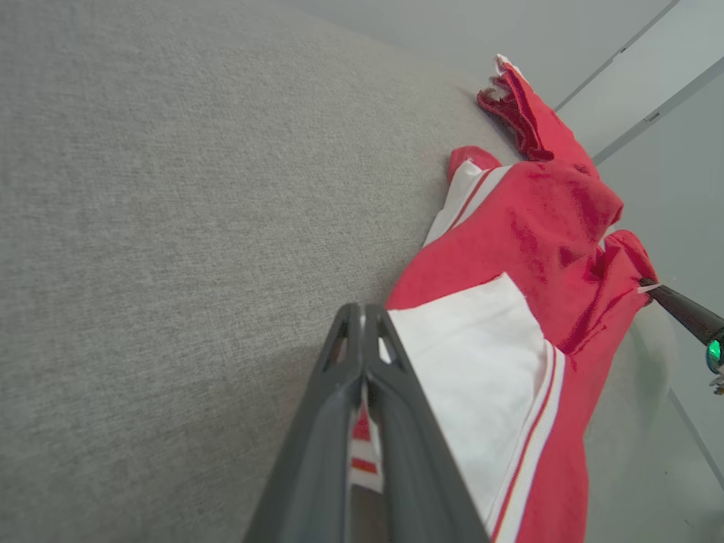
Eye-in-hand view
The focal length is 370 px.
[INFO] further back: pixel column 692, row 228 or pixel column 618, row 476: Pixel column 692, row 228
[INFO] pixel column 193, row 188 camera distance: 158 mm
[INFO] farther from camera (pixel column 630, row 429 vs pixel column 286, row 244): Pixel column 630, row 429
[INFO] more distant of pixel column 54, row 203 / pixel column 624, row 126: Pixel column 624, row 126
[INFO] measured distance pixel column 618, row 476 to pixel column 54, row 203: 350 mm
